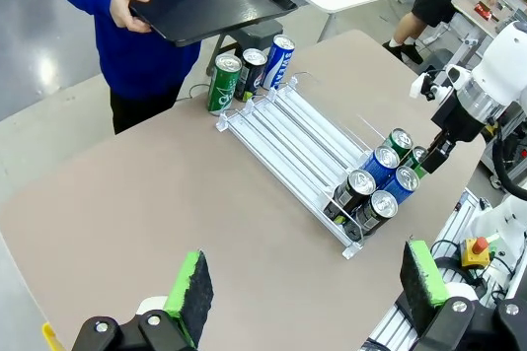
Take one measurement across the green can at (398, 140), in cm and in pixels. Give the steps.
Actual size ≈ 5.0 cm
Opposite edges: (391, 132), (408, 151)
Size in pixels = √((408 − 391)² + (151 − 132)²) = 25 px
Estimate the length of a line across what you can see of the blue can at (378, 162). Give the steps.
Actual size ≈ 5.0 cm
Opposite edges: (370, 156), (392, 173)
Size in pixels = √((392 − 370)² + (173 − 156)²) = 28 px
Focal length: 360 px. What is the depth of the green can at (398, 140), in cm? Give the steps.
Distance = focal length × actual size / size in pixels = 360 × 5.0 / 25 = 72.0 cm
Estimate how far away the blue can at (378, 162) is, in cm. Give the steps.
Distance = focal length × actual size / size in pixels = 360 × 5.0 / 28 = 64.3 cm
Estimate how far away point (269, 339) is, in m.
0.523
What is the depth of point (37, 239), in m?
0.491
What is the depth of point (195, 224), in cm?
60.1
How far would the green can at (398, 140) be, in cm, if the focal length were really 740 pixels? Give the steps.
Distance = focal length × actual size / size in pixels = 740 × 5.0 / 25 = 148.0 cm
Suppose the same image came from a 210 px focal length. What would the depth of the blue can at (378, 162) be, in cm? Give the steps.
Distance = focal length × actual size / size in pixels = 210 × 5.0 / 28 = 37.5 cm
